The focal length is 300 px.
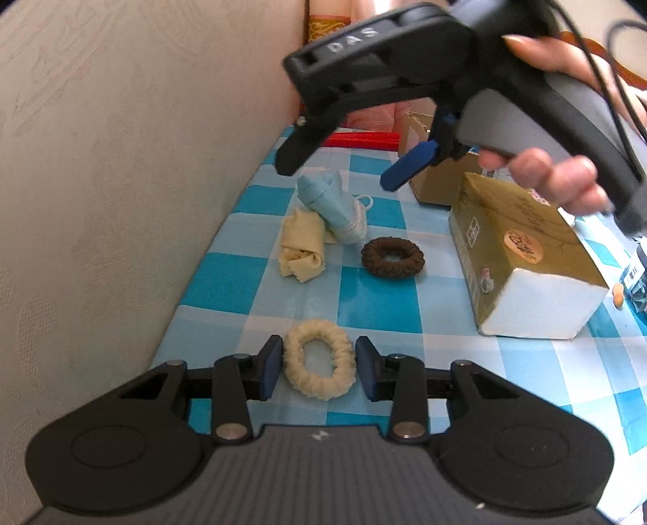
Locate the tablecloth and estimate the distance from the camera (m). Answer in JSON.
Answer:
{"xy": [372, 299], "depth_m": 0.201}

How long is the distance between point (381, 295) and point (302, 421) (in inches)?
4.00

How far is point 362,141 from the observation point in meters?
0.402

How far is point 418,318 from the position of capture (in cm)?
19.0

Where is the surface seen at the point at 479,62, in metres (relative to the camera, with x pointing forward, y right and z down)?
(0.102, 0.075, -0.099)

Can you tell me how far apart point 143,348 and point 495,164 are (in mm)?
220

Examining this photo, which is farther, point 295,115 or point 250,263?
point 295,115

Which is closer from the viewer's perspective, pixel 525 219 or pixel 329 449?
pixel 329 449

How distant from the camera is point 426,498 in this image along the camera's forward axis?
39mm

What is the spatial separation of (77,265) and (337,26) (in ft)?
1.987

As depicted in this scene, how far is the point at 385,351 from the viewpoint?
0.171 m

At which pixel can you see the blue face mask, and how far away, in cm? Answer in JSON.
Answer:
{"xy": [333, 206], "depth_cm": 19.6}

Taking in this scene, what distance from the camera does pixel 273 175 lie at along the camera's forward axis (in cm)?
33.1

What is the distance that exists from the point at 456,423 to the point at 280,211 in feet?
0.807

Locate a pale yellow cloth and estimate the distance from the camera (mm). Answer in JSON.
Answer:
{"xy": [302, 247], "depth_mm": 202}

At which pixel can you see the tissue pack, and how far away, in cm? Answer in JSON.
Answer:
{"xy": [521, 258], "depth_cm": 14.7}

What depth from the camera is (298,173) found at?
335 mm

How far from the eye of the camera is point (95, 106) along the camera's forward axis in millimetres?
84

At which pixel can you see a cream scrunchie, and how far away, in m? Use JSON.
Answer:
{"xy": [319, 359], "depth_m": 0.163}

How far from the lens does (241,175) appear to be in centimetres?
29.1

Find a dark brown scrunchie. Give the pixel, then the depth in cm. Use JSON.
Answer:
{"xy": [392, 257], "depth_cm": 23.1}

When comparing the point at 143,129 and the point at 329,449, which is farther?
the point at 143,129

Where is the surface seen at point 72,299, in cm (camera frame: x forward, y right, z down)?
(9.3, -10.2, 1.1)
